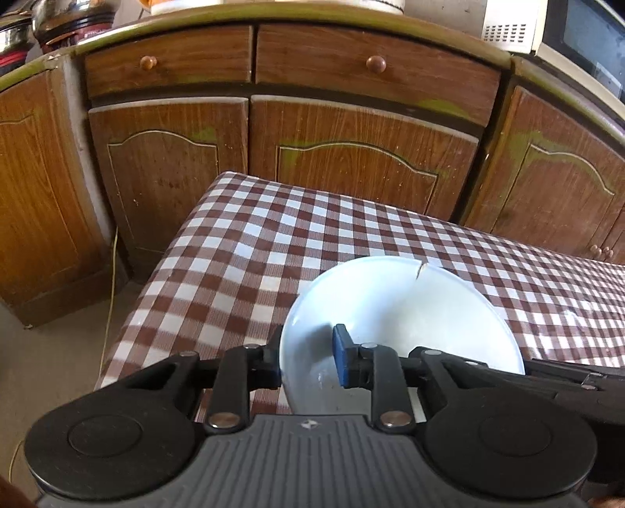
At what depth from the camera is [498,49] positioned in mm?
259

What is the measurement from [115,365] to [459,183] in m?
0.508

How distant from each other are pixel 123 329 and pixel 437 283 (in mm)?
219

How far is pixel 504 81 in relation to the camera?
0.297 meters

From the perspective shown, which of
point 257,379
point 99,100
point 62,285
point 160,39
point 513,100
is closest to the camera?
point 257,379

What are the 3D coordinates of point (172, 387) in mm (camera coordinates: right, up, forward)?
(-40, -35, 71)

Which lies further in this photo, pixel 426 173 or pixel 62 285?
pixel 62 285

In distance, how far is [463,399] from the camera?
0.208 ft

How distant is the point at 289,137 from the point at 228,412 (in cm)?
43.9

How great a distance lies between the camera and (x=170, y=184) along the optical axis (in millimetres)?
522

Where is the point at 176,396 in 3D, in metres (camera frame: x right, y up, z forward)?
(-0.037, -0.036, 0.067)

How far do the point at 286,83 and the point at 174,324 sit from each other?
1.208 feet

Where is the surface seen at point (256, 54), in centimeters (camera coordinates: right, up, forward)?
(-8.2, 31.9, 35.1)

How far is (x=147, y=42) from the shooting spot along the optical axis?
0.329 metres

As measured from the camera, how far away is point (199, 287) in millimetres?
219

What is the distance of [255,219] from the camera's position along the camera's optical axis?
0.292m

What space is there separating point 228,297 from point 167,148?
40.7 cm

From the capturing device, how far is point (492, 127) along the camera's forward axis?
0.354 m

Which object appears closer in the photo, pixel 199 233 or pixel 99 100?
pixel 199 233

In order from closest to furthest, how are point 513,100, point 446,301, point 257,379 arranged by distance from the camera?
1. point 257,379
2. point 446,301
3. point 513,100

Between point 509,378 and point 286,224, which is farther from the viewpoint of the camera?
point 286,224

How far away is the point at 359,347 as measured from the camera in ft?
0.365

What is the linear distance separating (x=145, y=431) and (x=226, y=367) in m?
0.038
